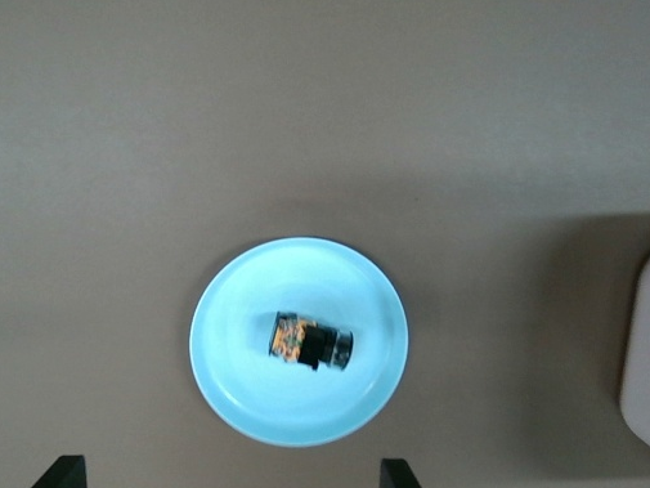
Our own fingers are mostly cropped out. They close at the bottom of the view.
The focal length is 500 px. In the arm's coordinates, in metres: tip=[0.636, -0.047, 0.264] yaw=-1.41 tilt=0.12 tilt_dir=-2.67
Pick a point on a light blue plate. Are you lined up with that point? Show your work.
Light blue plate: pixel (281, 403)
Spot straight below the gripper: (240, 306)
Offset right in the image ≈ 0.035 m
Offset up in the image ≈ -0.093 m
Image right, in the arm's axes = (cos(yaw), sin(yaw)) = (cos(-1.41), sin(-1.41)) = (0.160, -0.987)
Image up, in the arm's axes = (-sin(yaw), cos(yaw)) = (0.987, 0.160)
Move = offset right × image right + offset up × image up = 0.035 × (0.160, -0.987) + (-0.093) × (0.987, 0.160) = (-0.086, -0.049) m
New position = tip + move = (0.636, -0.047) + (-0.086, -0.049) = (0.550, -0.096) m
Length of the move = √((-0.086)² + (-0.049)²) = 0.099 m
Lined up (within 0.02 m)? 0.099 ≥ 0.02, so no
